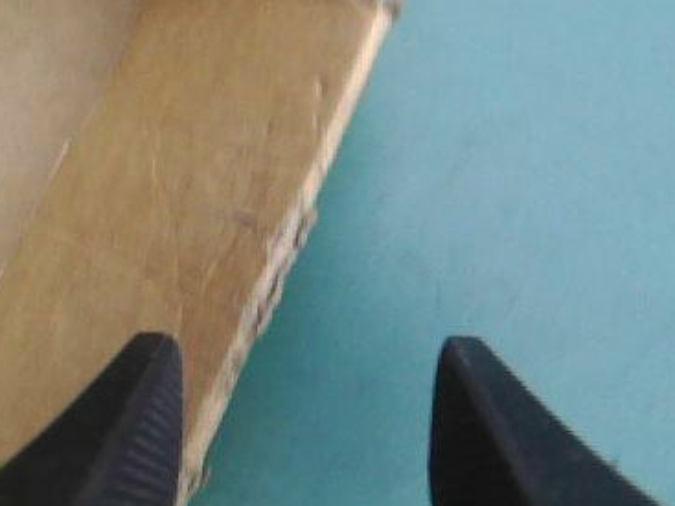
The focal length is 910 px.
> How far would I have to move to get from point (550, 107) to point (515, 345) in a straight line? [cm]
8.2
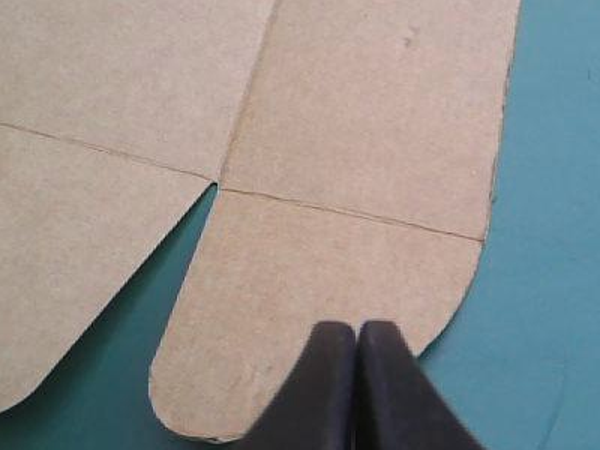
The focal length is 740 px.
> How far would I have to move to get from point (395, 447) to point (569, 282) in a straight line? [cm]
18.1
